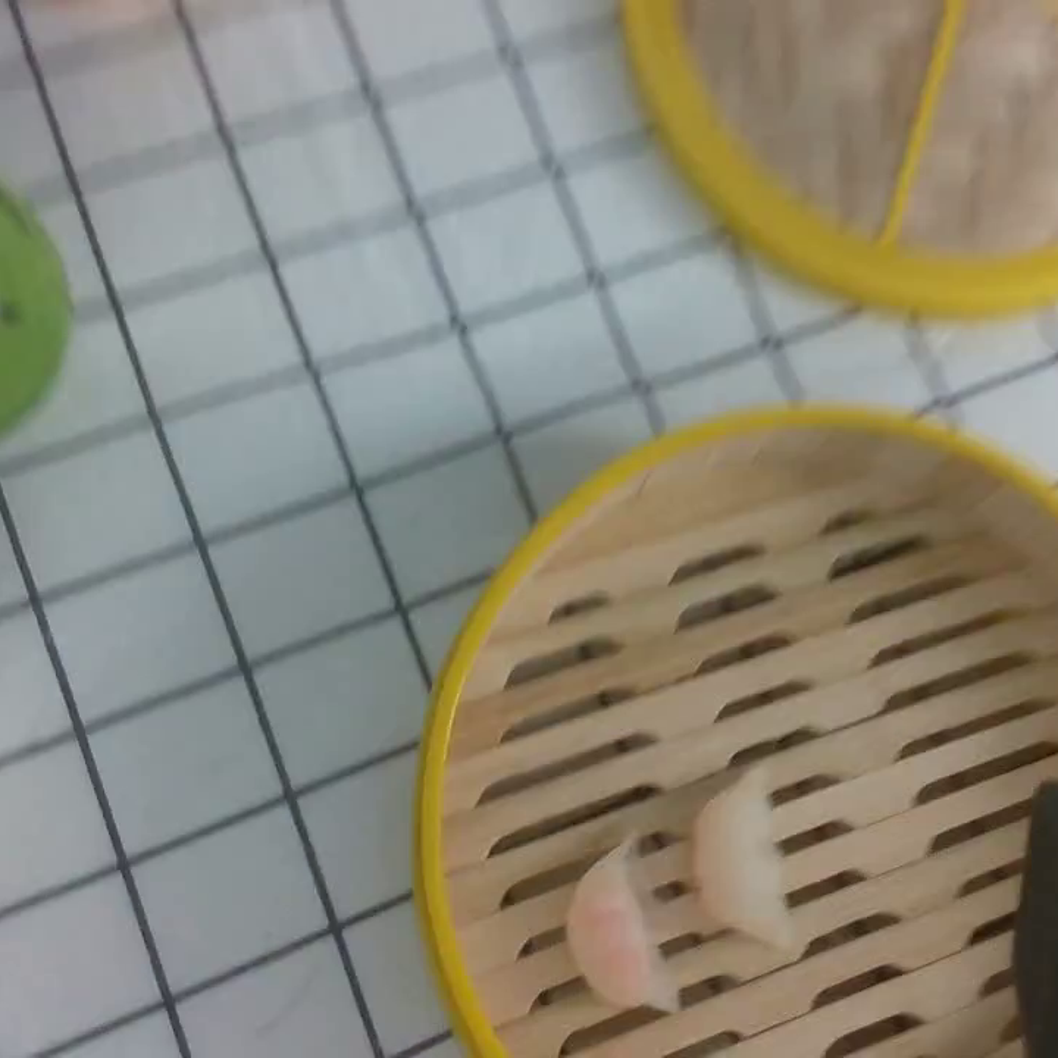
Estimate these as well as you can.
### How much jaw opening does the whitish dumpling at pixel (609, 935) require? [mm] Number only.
22

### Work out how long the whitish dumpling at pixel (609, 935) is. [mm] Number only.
40

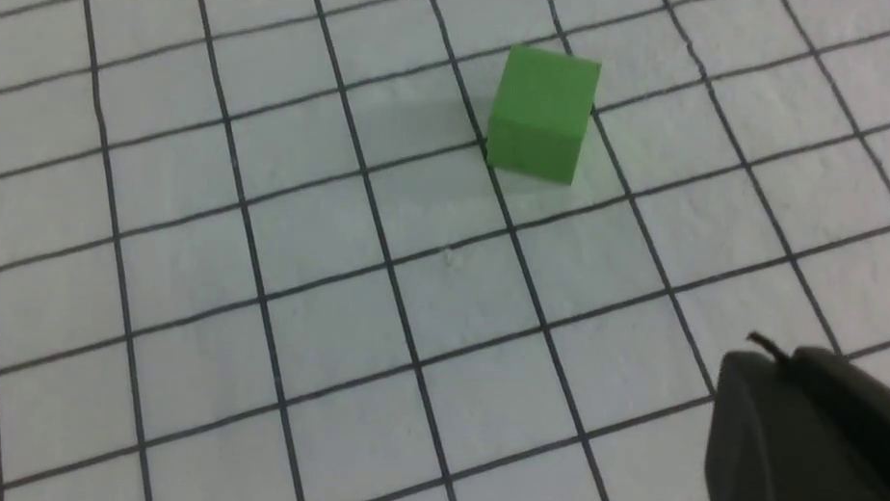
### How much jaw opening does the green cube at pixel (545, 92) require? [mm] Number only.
34

